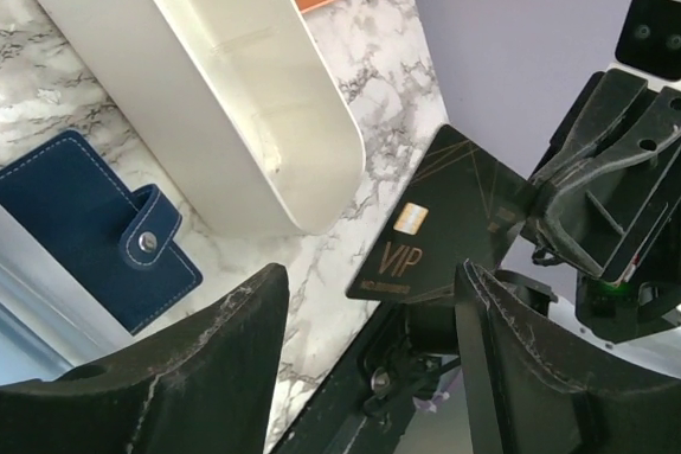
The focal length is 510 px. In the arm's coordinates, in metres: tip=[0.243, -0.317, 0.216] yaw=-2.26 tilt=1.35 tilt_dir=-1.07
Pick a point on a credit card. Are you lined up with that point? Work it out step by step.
Credit card: pixel (461, 210)
Spot straight below the gripper: (51, 302)
Error right in the picture ≈ 0.020 m
Error up in the picture ≈ 0.022 m
Picture right, in the arm's axes = (cos(yaw), sin(yaw)) = (cos(-2.26), sin(-2.26)) = (-0.636, -0.772)
Picture up, in the arm's axes = (-sin(yaw), cos(yaw)) = (0.772, -0.636)
Move = error right × picture right + error up × picture up = 0.020 × (-0.636, -0.772) + 0.022 × (0.772, -0.636) = (0.004, -0.029) m
Target = tip + move = (0.243, -0.317) + (0.004, -0.029) = (0.247, -0.346) m
Distance to move = √(0.004² + (-0.029)²) = 0.029 m
Lined up (within 0.02 m)? 0.029 ≥ 0.02, so no
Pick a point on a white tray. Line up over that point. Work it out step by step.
White tray: pixel (251, 85)
Spot straight below the gripper: (51, 302)
Error right in the picture ≈ 0.113 m
Error up in the picture ≈ 0.165 m
Picture right, in the arm's axes = (cos(yaw), sin(yaw)) = (cos(-2.26), sin(-2.26)) = (-0.636, -0.772)
Picture up, in the arm's axes = (-sin(yaw), cos(yaw)) = (0.772, -0.636)
Move = error right × picture right + error up × picture up = 0.113 × (-0.636, -0.772) + 0.165 × (0.772, -0.636) = (0.056, -0.192) m
Target = tip + move = (0.243, -0.317) + (0.056, -0.192) = (0.299, -0.509) m
Distance to move = √(0.056² + (-0.192)²) = 0.200 m
Lined up already (within 0.02 m)? 0.200 ≥ 0.02, so no
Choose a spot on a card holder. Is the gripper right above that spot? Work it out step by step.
Card holder: pixel (105, 227)
Spot straight below the gripper: (51, 302)
Error right in the picture ≈ 0.010 m
Error up in the picture ≈ 0.035 m
Picture right, in the arm's axes = (cos(yaw), sin(yaw)) = (cos(-2.26), sin(-2.26)) = (-0.636, -0.772)
Picture up, in the arm's axes = (-sin(yaw), cos(yaw)) = (0.772, -0.636)
Move = error right × picture right + error up × picture up = 0.010 × (-0.636, -0.772) + 0.035 × (0.772, -0.636) = (0.021, -0.030) m
Target = tip + move = (0.243, -0.317) + (0.021, -0.030) = (0.264, -0.347) m
Distance to move = √(0.021² + (-0.030)²) = 0.037 m
Lined up (within 0.02 m)? 0.037 ≥ 0.02, so no
